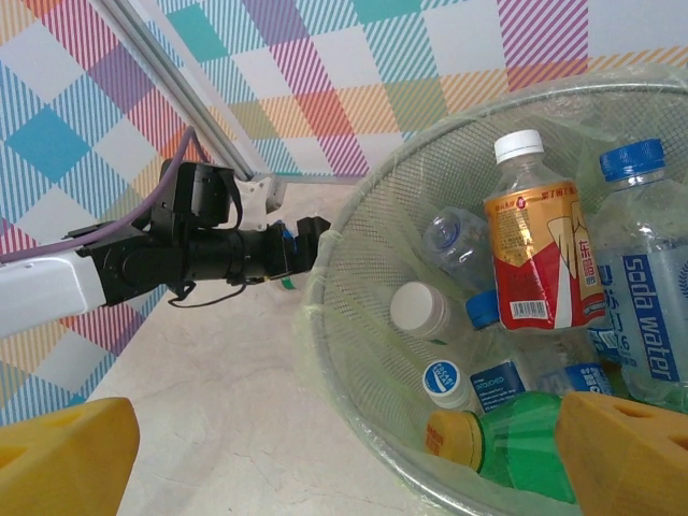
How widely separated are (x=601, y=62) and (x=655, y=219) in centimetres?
30.9

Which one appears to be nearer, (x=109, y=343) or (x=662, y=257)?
(x=662, y=257)

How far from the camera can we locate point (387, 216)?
0.306m

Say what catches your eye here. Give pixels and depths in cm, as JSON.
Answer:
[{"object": "thin bag", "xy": [355, 323], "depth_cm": 26.6}]

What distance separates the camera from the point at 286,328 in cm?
62.4

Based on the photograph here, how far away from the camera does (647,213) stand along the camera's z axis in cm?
24.6

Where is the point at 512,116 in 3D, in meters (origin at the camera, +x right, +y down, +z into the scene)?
(0.118, -0.098, 0.287)

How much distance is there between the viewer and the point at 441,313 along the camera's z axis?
310mm

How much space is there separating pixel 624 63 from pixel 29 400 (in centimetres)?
96.3

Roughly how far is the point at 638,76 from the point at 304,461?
47.2 centimetres

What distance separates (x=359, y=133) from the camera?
71.7cm

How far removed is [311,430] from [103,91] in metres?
0.656

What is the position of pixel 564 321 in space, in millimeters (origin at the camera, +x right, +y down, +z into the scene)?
(137, 38, 254)

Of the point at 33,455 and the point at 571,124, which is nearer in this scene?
the point at 33,455

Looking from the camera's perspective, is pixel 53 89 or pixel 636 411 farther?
pixel 53 89

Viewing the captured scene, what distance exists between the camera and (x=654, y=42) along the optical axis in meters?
0.423

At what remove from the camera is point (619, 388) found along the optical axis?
0.309 m

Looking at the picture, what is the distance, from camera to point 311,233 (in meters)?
0.485
